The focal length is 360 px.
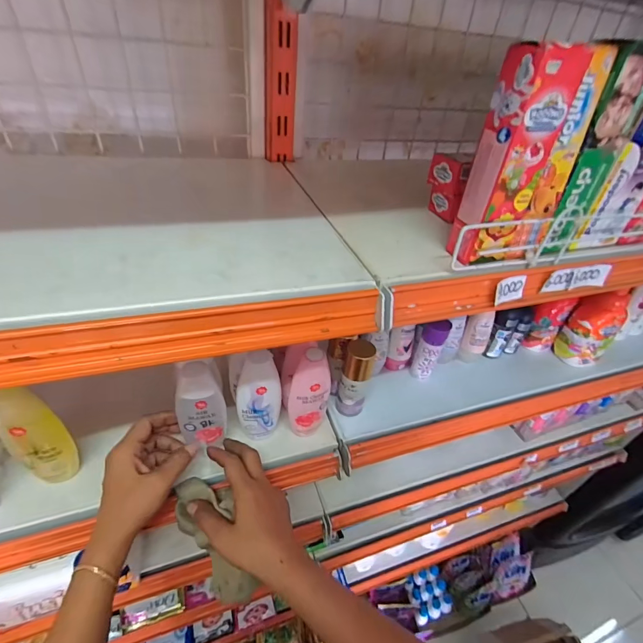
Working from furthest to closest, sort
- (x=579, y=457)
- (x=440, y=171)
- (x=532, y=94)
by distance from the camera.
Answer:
(x=579, y=457) > (x=440, y=171) > (x=532, y=94)

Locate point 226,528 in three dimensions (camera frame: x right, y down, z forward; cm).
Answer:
(-9.1, 19.9, 34.2)

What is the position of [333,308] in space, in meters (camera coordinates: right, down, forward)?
(0.010, -0.010, 0.280)

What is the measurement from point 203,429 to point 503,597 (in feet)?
4.980

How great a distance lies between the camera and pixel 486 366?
609mm

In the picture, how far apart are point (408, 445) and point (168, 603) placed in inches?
20.83

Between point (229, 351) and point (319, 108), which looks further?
point (319, 108)

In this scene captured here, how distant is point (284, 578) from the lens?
0.324m

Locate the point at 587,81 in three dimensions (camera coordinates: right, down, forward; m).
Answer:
(0.200, -0.181, 0.269)

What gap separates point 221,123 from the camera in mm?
648

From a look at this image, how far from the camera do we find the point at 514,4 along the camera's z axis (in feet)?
1.795

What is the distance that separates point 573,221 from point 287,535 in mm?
407

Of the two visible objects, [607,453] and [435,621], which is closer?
[607,453]

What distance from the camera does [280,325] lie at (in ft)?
0.888

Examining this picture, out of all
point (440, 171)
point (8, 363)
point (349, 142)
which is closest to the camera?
point (8, 363)

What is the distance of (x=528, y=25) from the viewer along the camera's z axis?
57.5cm

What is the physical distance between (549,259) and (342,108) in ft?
1.696

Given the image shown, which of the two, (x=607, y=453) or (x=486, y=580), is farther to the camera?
(x=486, y=580)

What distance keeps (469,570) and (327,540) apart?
3.181 feet

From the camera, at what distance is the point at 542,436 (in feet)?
2.409

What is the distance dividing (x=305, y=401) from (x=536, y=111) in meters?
0.330

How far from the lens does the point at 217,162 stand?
564 mm

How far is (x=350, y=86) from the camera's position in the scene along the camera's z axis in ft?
2.212
